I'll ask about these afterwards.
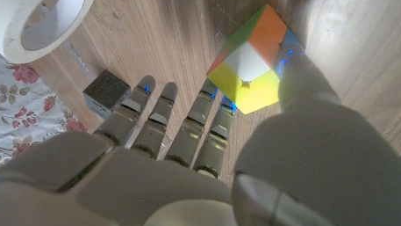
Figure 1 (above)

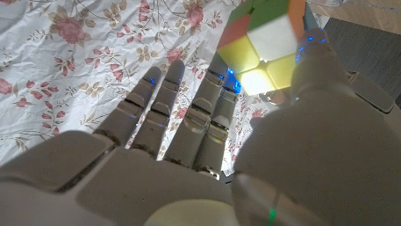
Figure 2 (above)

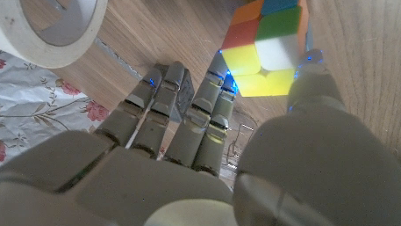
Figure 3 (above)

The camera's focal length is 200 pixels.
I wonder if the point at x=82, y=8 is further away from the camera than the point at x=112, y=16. Nope.
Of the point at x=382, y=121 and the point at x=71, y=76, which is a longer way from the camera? The point at x=71, y=76.
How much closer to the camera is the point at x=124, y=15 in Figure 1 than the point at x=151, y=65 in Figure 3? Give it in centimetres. 6.5cm.
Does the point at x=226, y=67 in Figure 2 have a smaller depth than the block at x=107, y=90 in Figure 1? Yep.
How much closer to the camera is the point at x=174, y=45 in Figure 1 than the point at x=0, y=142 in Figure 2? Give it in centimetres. 25.6cm.
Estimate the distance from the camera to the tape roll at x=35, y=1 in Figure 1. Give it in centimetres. ~14.3cm.
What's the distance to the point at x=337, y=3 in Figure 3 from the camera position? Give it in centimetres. ~14.7cm.
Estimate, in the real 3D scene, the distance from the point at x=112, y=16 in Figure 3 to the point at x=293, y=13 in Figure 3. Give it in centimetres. ~20.1cm.
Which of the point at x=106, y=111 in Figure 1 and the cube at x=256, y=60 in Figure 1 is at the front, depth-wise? The cube at x=256, y=60 in Figure 1.
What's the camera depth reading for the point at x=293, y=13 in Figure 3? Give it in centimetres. ~11.0cm.
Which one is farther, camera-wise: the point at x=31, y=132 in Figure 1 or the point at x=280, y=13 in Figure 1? The point at x=31, y=132 in Figure 1.
